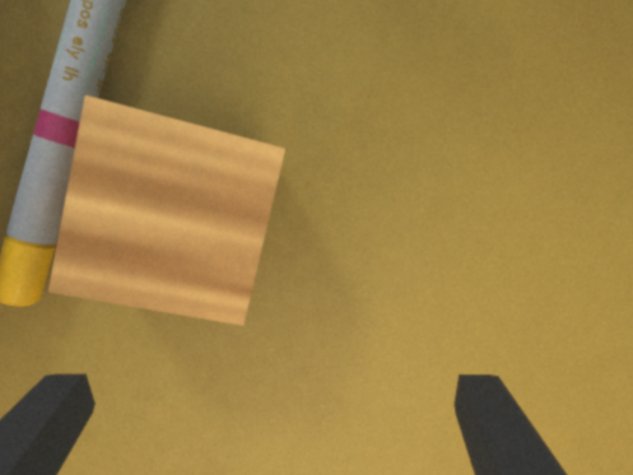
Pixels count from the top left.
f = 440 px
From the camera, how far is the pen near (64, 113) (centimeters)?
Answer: 9.2 centimeters.
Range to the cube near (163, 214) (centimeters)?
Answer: 7.6 centimeters.
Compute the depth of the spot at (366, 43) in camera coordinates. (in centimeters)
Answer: 11.1 centimeters.
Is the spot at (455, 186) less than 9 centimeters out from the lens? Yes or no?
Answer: No.
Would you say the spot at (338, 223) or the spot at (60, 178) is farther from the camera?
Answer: The spot at (338, 223).
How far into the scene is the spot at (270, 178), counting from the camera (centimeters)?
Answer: 7.9 centimeters.
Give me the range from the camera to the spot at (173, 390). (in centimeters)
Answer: 11.5 centimeters.
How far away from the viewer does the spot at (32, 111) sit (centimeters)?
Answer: 10.0 centimeters.
